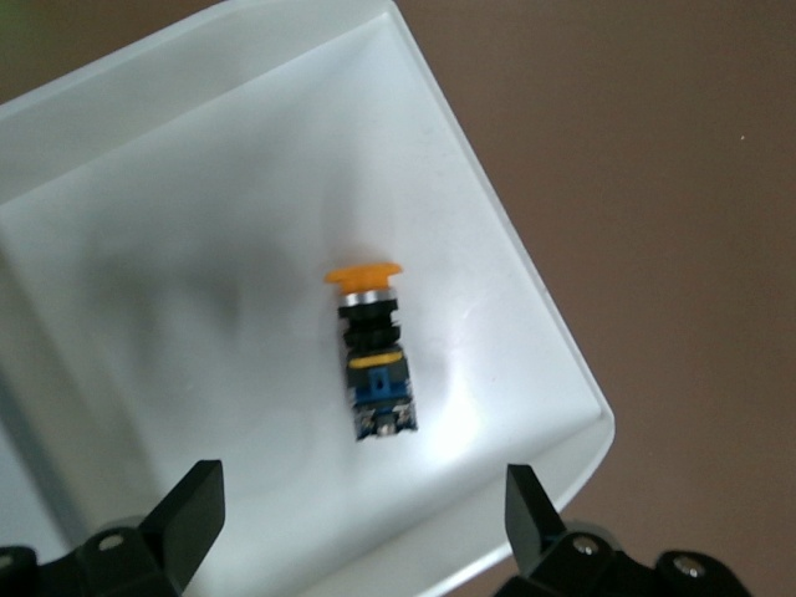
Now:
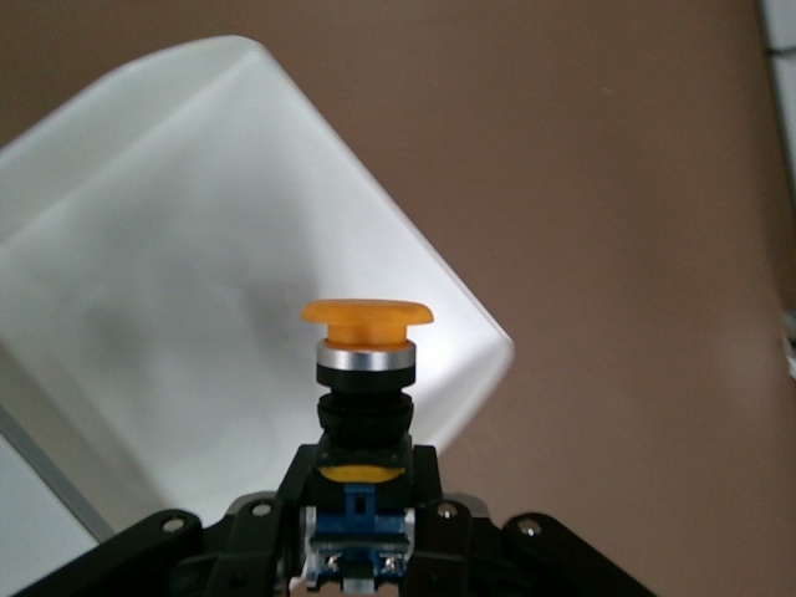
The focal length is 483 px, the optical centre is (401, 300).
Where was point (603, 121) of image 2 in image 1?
[730, 174]
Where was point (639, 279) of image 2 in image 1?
[728, 357]
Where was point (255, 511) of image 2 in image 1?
on the gripper
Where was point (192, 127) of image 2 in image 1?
[300, 85]
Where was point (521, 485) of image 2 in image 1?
hidden
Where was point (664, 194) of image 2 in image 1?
[779, 270]
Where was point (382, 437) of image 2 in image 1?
moved
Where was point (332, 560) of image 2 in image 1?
moved
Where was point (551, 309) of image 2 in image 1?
[623, 367]
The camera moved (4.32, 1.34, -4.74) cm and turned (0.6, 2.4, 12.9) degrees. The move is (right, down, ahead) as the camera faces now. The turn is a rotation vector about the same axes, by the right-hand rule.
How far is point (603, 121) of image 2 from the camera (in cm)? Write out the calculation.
Match in image 1: (730, 174)
Lens distortion: small
With the camera's turn undone = (730, 174) rotated by (-0.6, -2.4, -12.9) degrees = (666, 117)
Parallax in x = 666 - 603 = 63 px
Pixels from centre = 666 - 401 = 265 px
Depth = (focal length * move right - pixels from centre * move ahead) / parallax = (483 * 4.32 - 265 * (-4.74)) / 63 = (2086.56 - (-1256.1)) / 63 = 3342.66 / 63 = 53.1 cm
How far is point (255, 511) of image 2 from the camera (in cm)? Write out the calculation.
Match in image 1: it moves with the camera, so can't triangulate
Estimated depth ~ 11.7 cm
